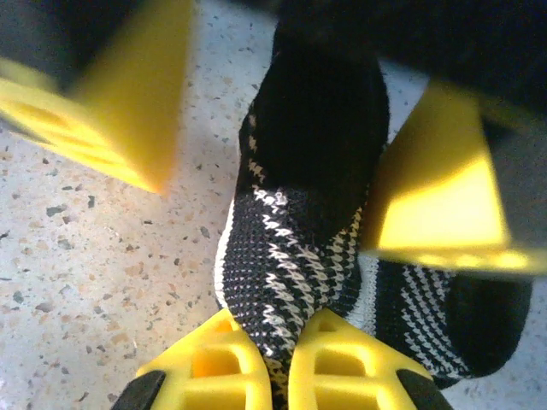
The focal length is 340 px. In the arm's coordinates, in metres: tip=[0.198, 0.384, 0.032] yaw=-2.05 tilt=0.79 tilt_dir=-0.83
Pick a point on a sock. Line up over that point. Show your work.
Sock: pixel (290, 248)
Where the gripper would land: (254, 326)
Gap right in the image ≈ -0.004 m
Gap up in the image ≈ 0.021 m
Image right, in the arm's axes = (cos(yaw), sin(yaw)) = (cos(-2.05), sin(-2.05)) = (-0.461, -0.887)
Image up, in the arm's axes = (-sin(yaw), cos(yaw)) = (0.887, -0.461)
Move = gap right * image right + gap up * image up = -0.004 * (-0.461, -0.887) + 0.021 * (0.887, -0.461) = (0.020, -0.006) m
Target = tip + move = (0.198, 0.384) + (0.020, -0.006) = (0.218, 0.378) m
Length of the move = sqrt(0.020^2 + (-0.006)^2) = 0.021 m
Lined up before the move (within 0.02 m)? 0.021 >= 0.02, so no
